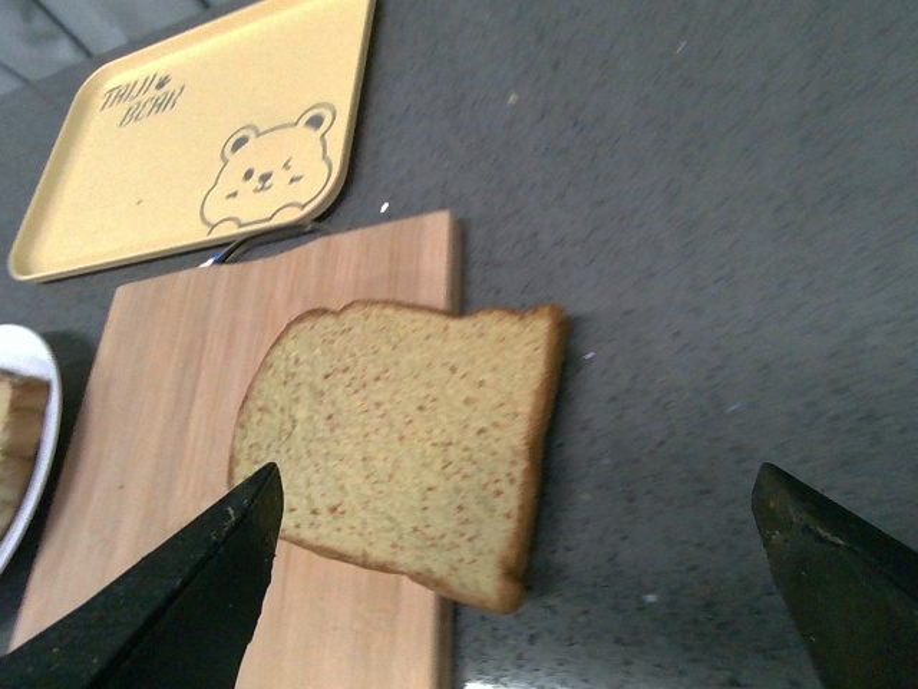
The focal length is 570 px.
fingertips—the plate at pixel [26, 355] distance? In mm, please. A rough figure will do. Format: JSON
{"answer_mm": 375}
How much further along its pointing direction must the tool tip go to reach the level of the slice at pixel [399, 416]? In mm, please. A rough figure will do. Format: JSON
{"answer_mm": 112}
